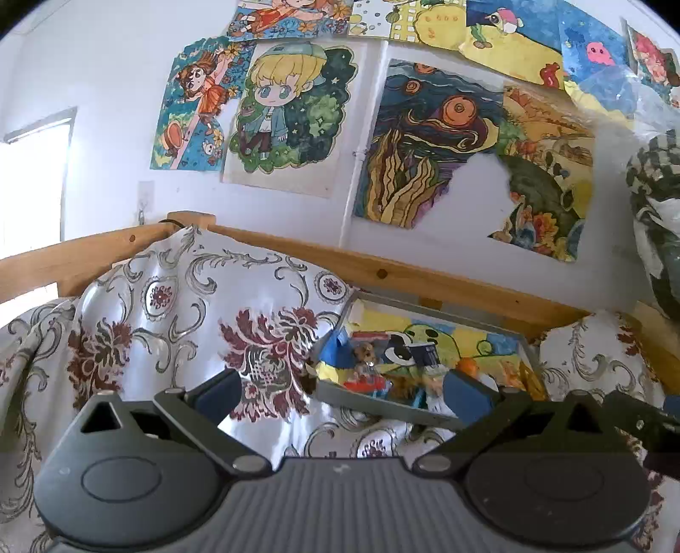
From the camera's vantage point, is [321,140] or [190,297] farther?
[321,140]

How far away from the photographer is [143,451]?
5.5 centimetres

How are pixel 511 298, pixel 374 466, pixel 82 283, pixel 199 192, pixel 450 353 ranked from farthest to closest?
pixel 199 192, pixel 511 298, pixel 450 353, pixel 82 283, pixel 374 466

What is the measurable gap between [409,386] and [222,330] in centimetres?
26.2

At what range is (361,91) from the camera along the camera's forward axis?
1.847 feet

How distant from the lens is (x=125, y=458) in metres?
0.05

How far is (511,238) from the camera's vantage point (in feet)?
1.98

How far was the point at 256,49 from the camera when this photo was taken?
559mm

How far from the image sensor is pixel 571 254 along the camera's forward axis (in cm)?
58.5

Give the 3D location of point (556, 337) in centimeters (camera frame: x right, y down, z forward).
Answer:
(40.9, 8.1, 49.9)

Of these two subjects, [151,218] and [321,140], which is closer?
[321,140]

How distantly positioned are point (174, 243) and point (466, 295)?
1.775 feet

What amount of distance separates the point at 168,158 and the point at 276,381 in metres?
0.65

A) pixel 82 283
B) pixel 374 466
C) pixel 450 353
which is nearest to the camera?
pixel 374 466

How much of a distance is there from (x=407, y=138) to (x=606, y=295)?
0.62m

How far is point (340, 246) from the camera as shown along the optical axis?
2.153 feet

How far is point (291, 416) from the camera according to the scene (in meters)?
0.36

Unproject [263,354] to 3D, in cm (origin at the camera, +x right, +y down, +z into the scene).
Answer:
(-10.5, 7.9, 40.4)

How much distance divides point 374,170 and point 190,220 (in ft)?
1.31

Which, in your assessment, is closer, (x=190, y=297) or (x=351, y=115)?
(x=190, y=297)

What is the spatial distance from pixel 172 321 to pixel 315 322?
0.677 feet

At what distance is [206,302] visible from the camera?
396mm

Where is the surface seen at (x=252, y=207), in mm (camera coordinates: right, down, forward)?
(-201, -194, 665)
